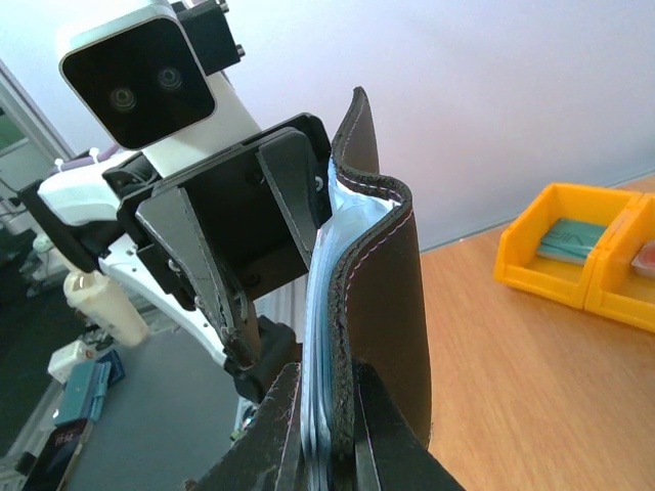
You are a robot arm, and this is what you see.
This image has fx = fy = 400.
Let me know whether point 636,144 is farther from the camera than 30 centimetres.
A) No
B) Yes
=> B
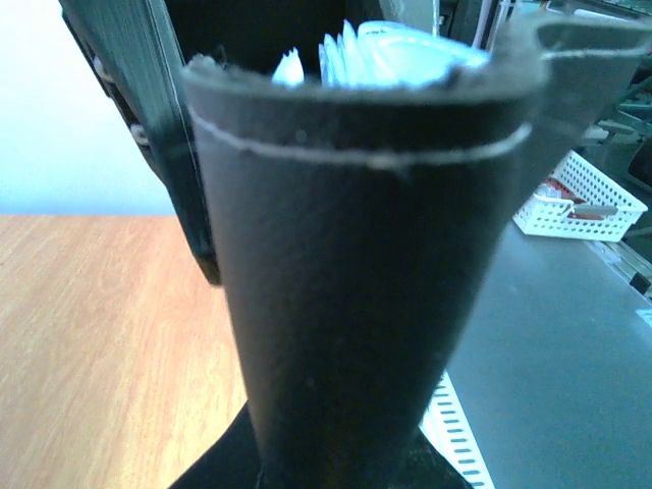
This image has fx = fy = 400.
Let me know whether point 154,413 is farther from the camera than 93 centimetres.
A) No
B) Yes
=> A
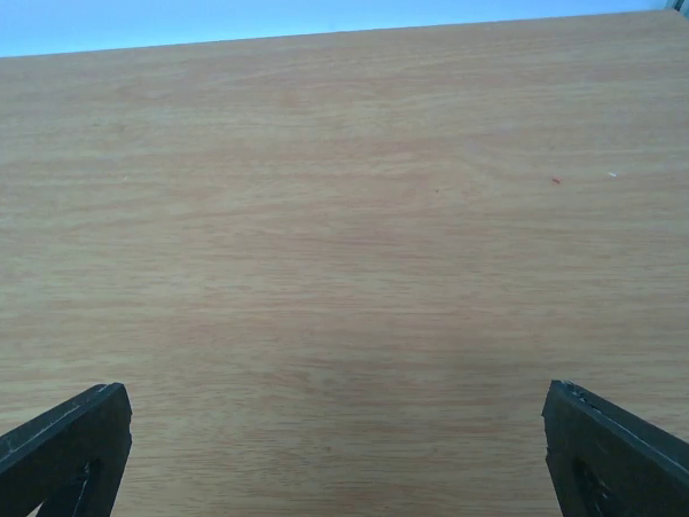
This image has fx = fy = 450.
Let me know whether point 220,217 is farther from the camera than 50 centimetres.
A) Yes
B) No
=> B
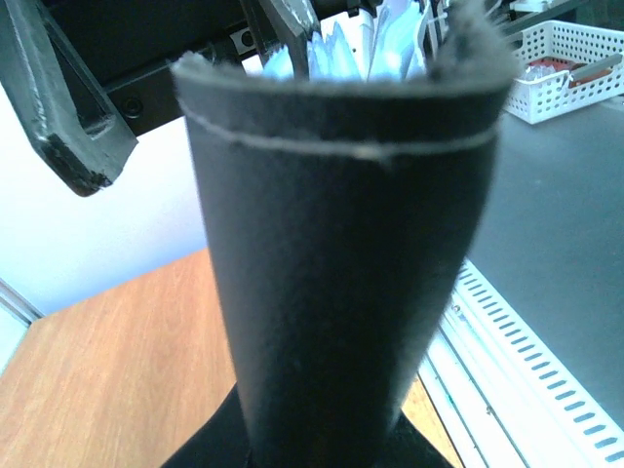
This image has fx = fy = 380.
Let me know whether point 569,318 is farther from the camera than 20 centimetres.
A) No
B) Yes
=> B
